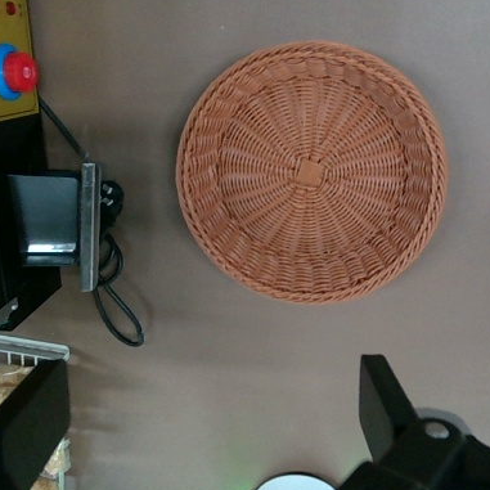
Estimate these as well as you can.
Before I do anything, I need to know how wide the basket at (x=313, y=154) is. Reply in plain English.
From the image, the width of the basket at (x=313, y=154) is estimated at 0.293 metres.
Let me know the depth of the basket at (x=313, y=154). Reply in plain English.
From where the picture was taken, the basket at (x=313, y=154) is about 0.578 metres away.
